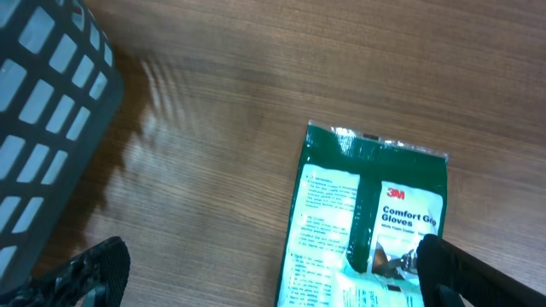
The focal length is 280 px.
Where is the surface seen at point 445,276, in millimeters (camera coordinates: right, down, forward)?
(48, 34, 77)

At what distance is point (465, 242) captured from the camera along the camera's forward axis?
0.827 feet

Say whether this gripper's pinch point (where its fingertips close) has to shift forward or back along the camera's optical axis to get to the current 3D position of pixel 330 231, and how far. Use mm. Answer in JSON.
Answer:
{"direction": "forward", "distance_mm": 140}

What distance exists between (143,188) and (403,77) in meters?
0.282

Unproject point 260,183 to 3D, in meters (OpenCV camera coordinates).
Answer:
(-0.013, 0.028, 0.260)

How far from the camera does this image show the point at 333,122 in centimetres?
27.6

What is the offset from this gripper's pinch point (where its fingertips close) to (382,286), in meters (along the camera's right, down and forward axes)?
(0.079, 0.062, 0.104)

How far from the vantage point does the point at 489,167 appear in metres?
0.269

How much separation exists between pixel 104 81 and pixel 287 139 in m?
0.169

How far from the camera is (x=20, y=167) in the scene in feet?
0.602

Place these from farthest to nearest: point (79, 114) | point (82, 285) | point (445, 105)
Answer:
point (445, 105), point (79, 114), point (82, 285)

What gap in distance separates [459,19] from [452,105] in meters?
0.106

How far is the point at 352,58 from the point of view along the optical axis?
0.292 m

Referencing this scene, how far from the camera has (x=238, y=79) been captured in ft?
0.929

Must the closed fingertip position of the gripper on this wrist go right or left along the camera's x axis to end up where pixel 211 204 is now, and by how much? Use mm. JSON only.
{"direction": "left", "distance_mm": 57}

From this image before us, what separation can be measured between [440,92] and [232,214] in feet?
0.802

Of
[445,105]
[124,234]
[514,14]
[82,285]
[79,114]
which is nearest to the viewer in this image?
[82,285]

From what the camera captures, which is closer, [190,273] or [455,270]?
[455,270]

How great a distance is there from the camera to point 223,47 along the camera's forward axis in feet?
0.954

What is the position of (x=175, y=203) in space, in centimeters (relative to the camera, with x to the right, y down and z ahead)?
(-9.1, 4.5, 25.4)

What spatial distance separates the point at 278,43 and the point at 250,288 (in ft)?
0.791

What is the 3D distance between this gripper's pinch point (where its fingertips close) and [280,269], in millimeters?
151

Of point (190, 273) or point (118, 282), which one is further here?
point (190, 273)

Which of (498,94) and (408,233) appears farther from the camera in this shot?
(498,94)

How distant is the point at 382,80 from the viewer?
0.942ft

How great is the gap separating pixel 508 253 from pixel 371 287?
0.505 ft

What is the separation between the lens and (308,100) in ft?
0.919
